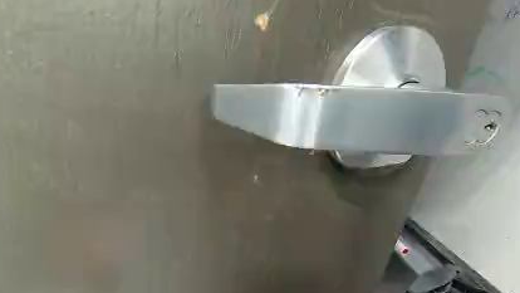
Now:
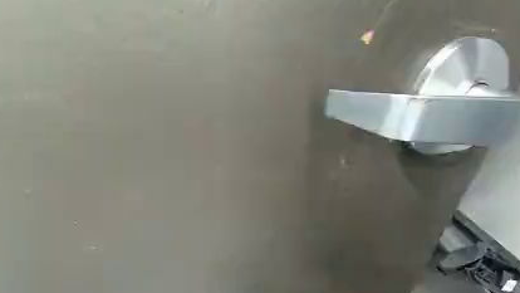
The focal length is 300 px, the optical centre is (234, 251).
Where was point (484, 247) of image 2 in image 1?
[453, 269]
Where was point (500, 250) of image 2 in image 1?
[470, 273]
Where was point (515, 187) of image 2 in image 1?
[482, 207]
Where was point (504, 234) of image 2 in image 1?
[473, 255]
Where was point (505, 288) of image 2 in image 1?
out of view
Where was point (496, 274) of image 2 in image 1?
out of view
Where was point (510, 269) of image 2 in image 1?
out of view
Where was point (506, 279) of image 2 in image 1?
out of view
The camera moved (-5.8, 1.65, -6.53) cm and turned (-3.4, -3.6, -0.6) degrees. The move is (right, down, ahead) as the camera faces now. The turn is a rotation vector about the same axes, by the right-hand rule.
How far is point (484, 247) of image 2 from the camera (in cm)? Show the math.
Match in image 1: (453, 269)
Lens distortion: small
Without the rotation = (453, 269) rotated by (3.4, 3.6, 0.6) degrees = (483, 254)
Shift in y = 254 - 247 = 7 px, too small to triangulate
Estimated depth: about 68.6 cm
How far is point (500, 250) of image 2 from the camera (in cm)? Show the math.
Match in image 1: (470, 273)
Lens distortion: small
Without the rotation = (470, 273) rotated by (3.4, 3.6, 0.6) degrees = (501, 259)
Shift in y = 259 - 250 = 9 px, too small to triangulate
Estimated depth: about 69.0 cm
